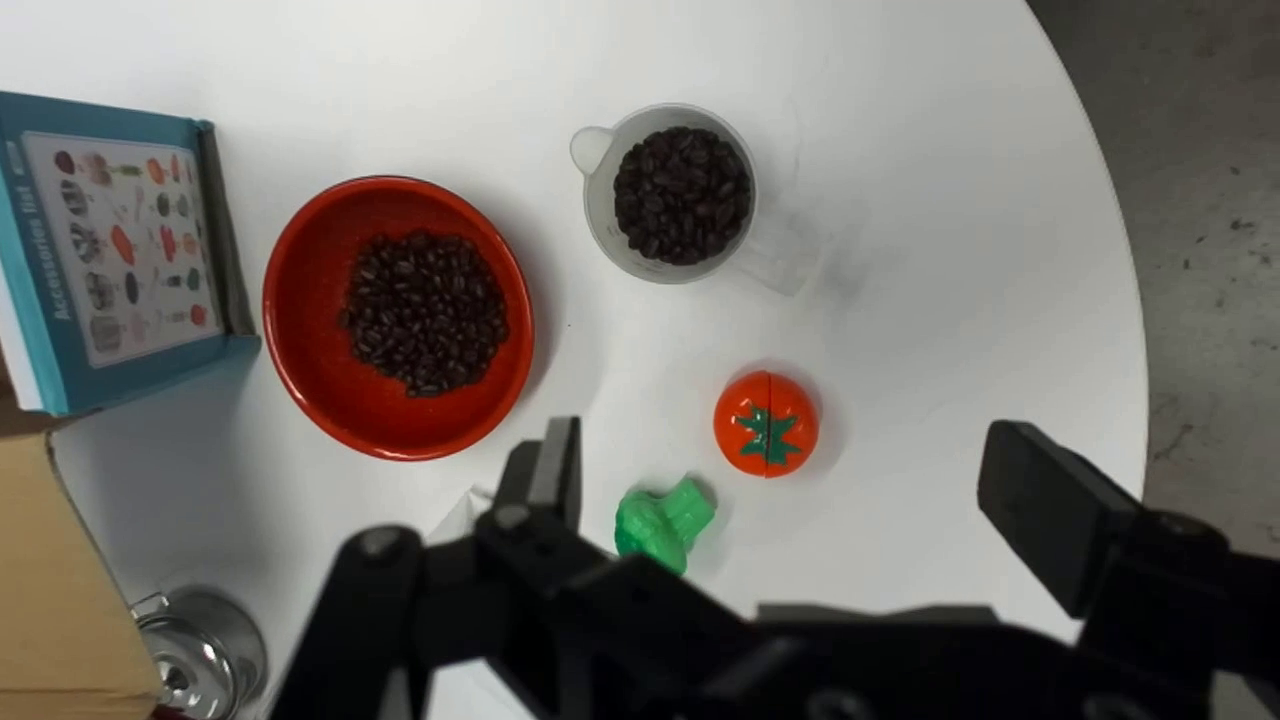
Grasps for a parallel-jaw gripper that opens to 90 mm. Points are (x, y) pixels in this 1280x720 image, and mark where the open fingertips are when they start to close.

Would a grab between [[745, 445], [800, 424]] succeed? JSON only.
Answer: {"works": false, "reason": "too_narrow"}

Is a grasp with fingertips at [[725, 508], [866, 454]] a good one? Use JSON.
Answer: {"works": false, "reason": "misses"}

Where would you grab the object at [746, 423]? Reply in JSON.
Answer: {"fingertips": [[697, 415], [835, 419]]}

